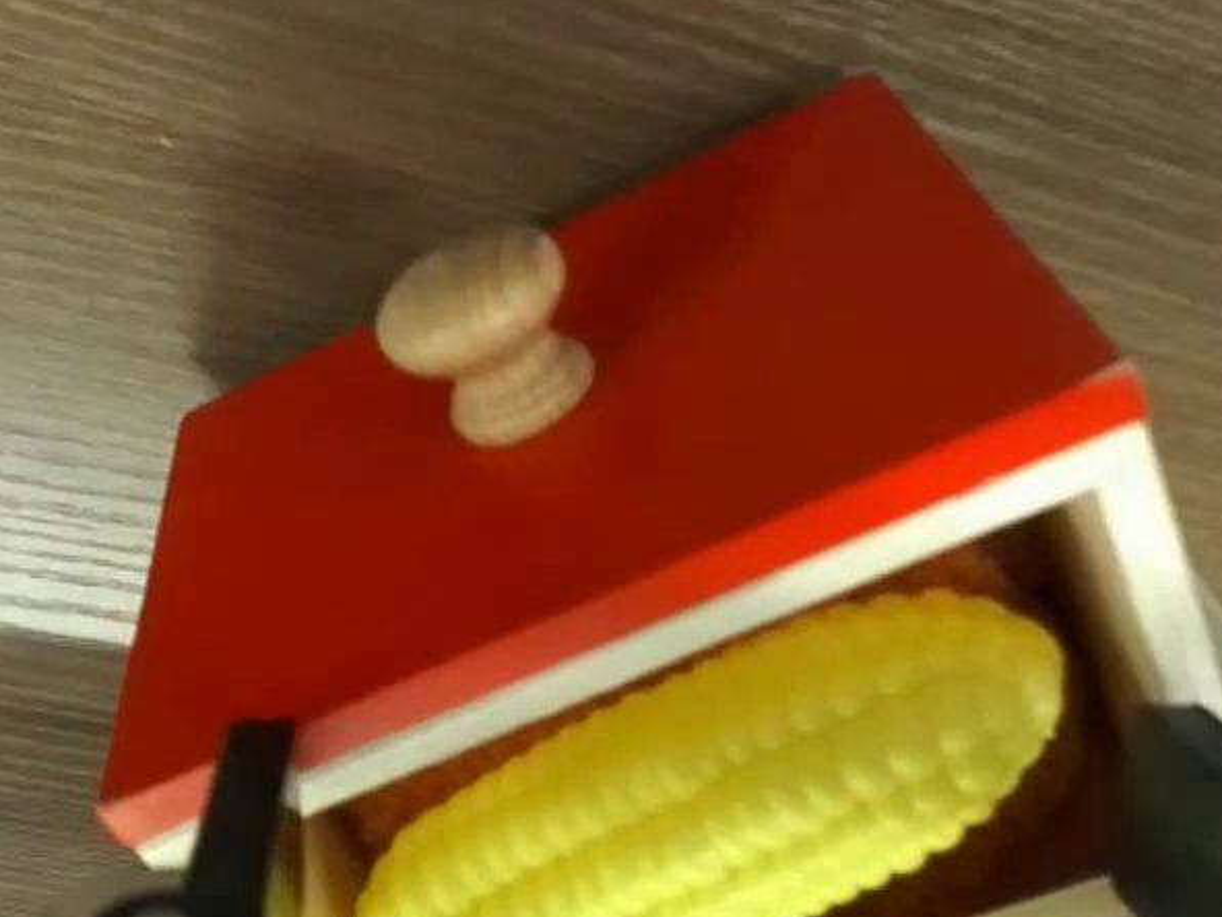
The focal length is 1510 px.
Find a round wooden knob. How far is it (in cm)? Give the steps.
Pixel: (465, 314)
Endpoints: (450, 245), (521, 439)
Apparent span = √((521 − 450)² + (439 − 245)²) = 207 px
Real span ≈ 2.4 cm
Distance = focal length × real span ÷ apparent span = 1510 × 2.4 ÷ 207 = 17.5 cm
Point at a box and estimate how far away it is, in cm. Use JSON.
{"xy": [849, 428], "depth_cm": 15.3}
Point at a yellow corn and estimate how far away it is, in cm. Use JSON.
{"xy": [766, 783], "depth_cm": 16.8}
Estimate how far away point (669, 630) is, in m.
0.15
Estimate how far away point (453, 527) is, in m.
0.17
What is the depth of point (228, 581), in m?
0.19
